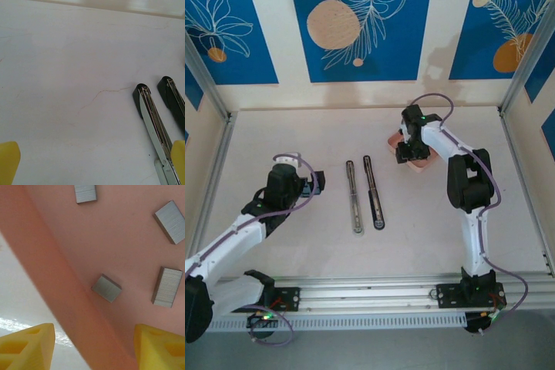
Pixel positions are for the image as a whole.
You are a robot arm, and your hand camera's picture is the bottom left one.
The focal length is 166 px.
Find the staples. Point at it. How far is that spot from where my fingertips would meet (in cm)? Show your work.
Where the fingertips would meet: at (94, 331), depth ≈ 9.4 cm
Staples: at (167, 286), depth ≈ 11.2 cm
Forward = object depth - fingertip depth = 11.2 - 9.4 = 1.8 cm
Right of the fingertips ≈ 5.0 cm
Down from the fingertips ≈ -2.3 cm
Distance = √(forward² + right² + down²) = √(1.8² + 5.0² + (-2.3)²) = 5.8 cm
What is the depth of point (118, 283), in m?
0.117
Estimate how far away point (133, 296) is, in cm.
11.9
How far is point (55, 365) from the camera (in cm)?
13.8
